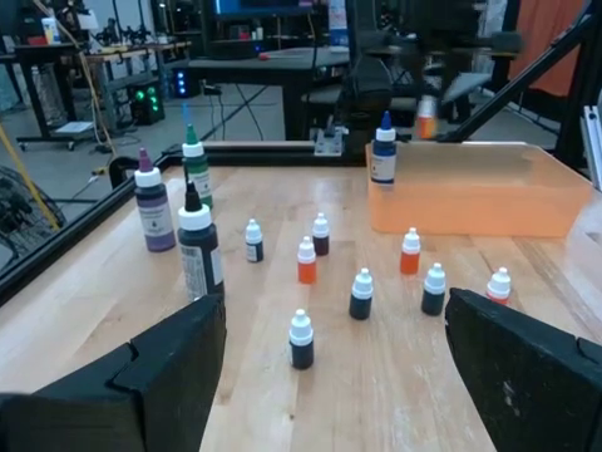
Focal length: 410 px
> Compare the depth of the surface at (424, 393) and the surface at (179, 432). Which is farther? Format: JSON
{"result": "surface at (424, 393)"}
> Give me the depth of the surface at (85, 32). Measure in metres. Format: JSON
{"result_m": 3.603}
> What's the distance from my viewpoint to the surface at (38, 96)? Measure in metres. Format: JSON
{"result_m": 3.563}
> Can you estimate how far the surface at (340, 329) is from the surface at (179, 432)? Measure in metres. Format: JSON
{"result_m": 0.290}
> I want to know how far the surface at (212, 252) is from the surface at (529, 118). Measure in metres. Format: JSON
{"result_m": 3.851}
